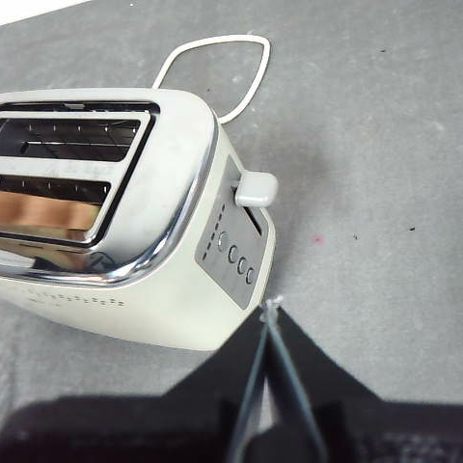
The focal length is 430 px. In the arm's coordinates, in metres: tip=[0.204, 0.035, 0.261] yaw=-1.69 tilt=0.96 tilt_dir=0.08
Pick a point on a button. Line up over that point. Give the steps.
Button: at (232, 255)
Where the gripper would land: (357, 430)
Error right in the picture: about -0.071 m
Error up in the picture: about 0.105 m
Picture right, in the arm's axes = (cos(yaw), sin(yaw)) = (cos(-1.69), sin(-1.69)) = (-0.119, -0.993)
Picture up, in the arm's axes = (-sin(yaw), cos(yaw)) = (0.993, -0.119)
Move = error right * picture right + error up * picture up = -0.071 * (-0.119, -0.993) + 0.105 * (0.993, -0.119) = (0.113, 0.058) m
Goal = tip + move = (0.204, 0.035) + (0.113, 0.058) = (0.317, 0.093) m
Length of the move = sqrt(0.113^2 + 0.058^2) = 0.127 m
Lined up before moving (within 0.02 m)? 0.127 >= 0.02, so no
